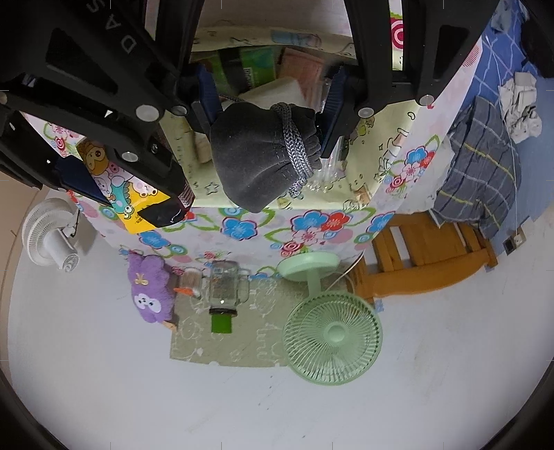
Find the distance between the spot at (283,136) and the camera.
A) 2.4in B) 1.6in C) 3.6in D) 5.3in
C
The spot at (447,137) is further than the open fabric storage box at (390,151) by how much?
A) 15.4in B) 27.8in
A
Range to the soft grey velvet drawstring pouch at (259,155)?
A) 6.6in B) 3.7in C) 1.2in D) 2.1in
B
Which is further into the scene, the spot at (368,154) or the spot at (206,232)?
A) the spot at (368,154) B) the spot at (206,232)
B
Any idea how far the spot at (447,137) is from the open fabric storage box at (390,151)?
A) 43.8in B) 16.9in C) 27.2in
C
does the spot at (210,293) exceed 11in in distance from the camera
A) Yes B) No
A
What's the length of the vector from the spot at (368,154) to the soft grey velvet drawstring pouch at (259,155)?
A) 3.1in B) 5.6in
B
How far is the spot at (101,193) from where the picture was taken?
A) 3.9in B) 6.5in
A
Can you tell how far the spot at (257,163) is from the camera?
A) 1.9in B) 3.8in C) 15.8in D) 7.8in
B
